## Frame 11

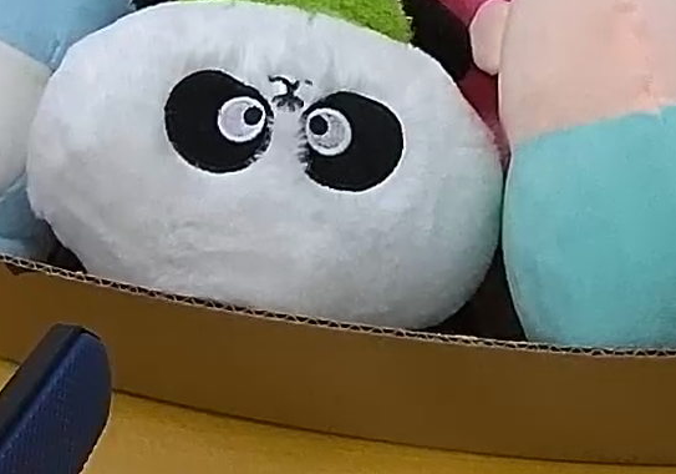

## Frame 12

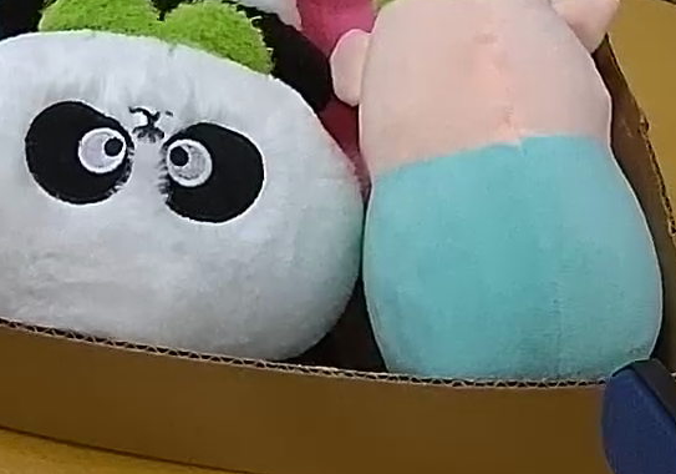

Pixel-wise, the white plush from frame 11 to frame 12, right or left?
left
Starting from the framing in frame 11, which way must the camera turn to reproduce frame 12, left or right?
right
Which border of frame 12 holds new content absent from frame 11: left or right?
right
